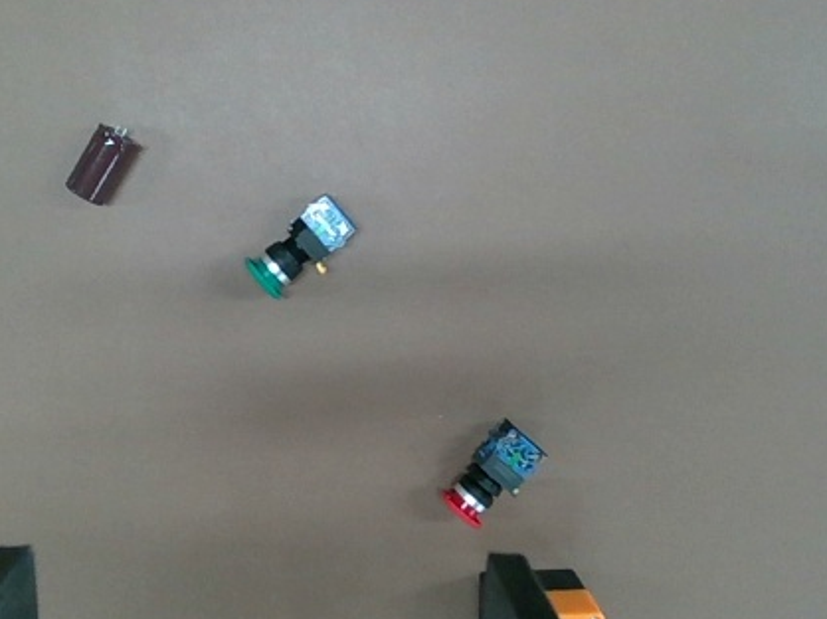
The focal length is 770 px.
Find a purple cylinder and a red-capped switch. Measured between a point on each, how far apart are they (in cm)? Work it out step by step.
Purple cylinder: at (103, 163), depth ≈ 53.1 cm
Red-capped switch: at (491, 479), depth ≈ 56.7 cm
Gap in the image plane ≈ 36.0 cm
Depth gap = 56.7 - 53.1 = 3.6 cm
Total distance = √(gap in the image plane² + depth gap²) = √(36.0² + 3.6²) = 36.2 cm
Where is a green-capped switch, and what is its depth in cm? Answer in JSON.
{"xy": [297, 252], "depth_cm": 54.2}
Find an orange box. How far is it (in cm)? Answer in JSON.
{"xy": [580, 612], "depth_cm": 54.7}
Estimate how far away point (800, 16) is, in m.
0.535
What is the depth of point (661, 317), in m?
0.569
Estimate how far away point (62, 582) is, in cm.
60.6
